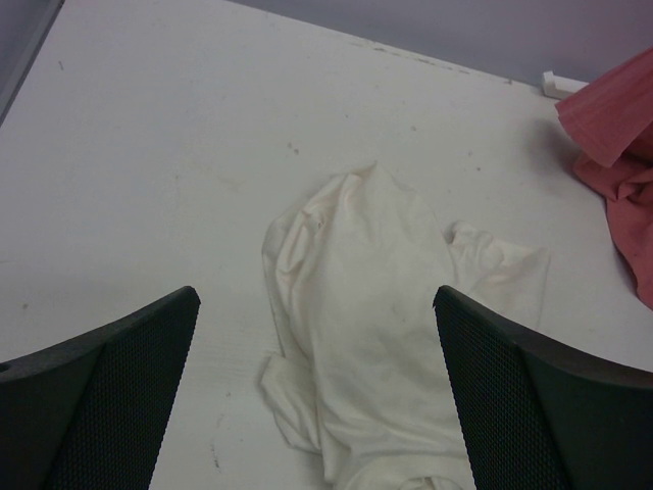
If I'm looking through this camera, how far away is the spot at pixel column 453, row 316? 13.0 centimeters
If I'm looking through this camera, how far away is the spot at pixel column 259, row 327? 39.3 centimeters
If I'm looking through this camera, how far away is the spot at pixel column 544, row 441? 7.6 centimeters
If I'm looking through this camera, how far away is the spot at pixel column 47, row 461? 7.2 centimeters
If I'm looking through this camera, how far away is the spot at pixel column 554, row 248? 54.2 centimeters
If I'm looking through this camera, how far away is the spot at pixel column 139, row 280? 38.0 centimeters
